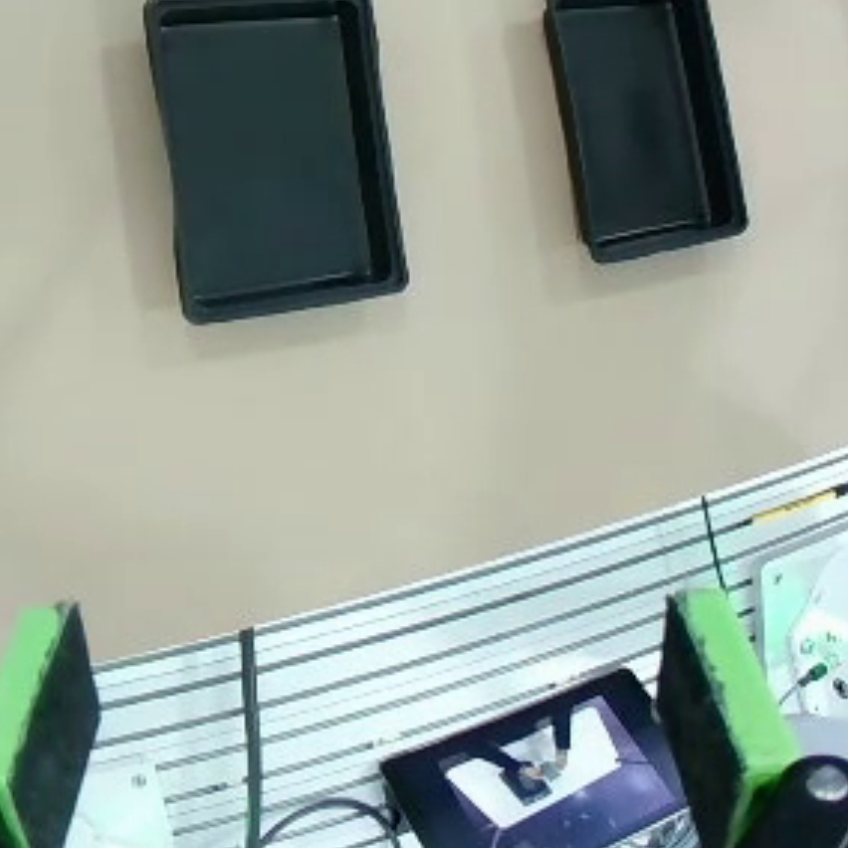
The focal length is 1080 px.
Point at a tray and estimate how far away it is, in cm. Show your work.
Pixel: (267, 82)
Edges: (168, 161), (384, 133)
Span in the image = sqrt((384 - 168)^2 + (161 - 133)^2) = 218 px
Actual span ≈ 13.1 cm
Depth = focal length * actual span / span in the image = 1080 * 13.1 / 218 = 64.9 cm
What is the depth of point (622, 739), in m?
0.84
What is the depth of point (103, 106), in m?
0.61
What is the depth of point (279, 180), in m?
0.64
